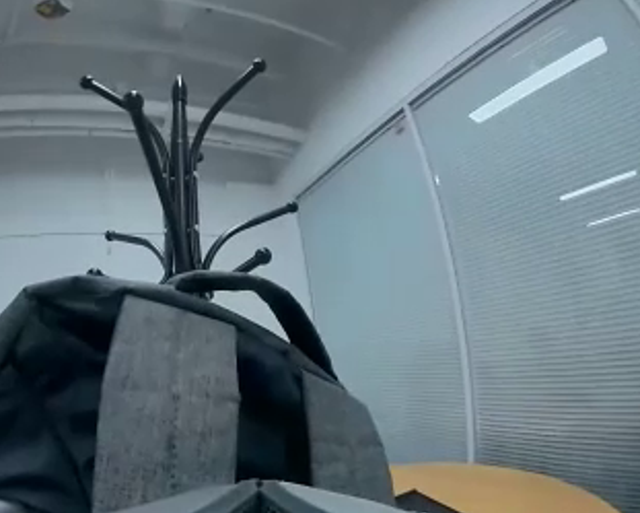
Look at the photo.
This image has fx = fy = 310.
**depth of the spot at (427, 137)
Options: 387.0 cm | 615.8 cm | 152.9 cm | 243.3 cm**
152.9 cm

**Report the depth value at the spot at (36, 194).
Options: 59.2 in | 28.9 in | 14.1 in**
59.2 in

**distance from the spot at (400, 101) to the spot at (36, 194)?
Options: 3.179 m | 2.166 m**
2.166 m

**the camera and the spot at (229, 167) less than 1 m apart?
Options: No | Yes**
No

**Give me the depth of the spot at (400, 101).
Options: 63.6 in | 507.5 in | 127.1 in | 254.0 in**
63.6 in

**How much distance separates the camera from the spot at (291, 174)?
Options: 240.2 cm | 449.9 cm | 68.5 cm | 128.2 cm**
240.2 cm

